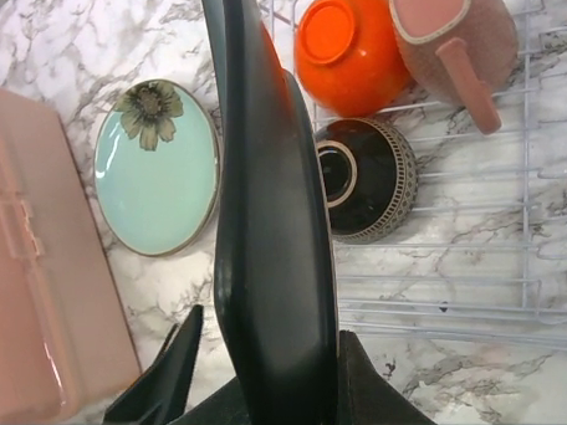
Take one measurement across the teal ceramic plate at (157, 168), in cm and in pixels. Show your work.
Actual size ≈ 19.7 cm
Opposite edges: (156, 80), (156, 255)
Size in pixels = 255 - 80 = 175 px
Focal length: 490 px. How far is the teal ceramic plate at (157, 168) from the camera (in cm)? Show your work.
Depth = focal length * actual size / size in pixels = 490 * 19.7 / 175 = 55.2 cm
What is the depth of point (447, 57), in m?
0.311
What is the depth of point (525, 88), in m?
0.397
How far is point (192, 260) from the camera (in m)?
0.575
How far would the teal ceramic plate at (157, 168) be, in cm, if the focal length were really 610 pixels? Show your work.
Depth = focal length * actual size / size in pixels = 610 * 19.7 / 175 = 68.7 cm
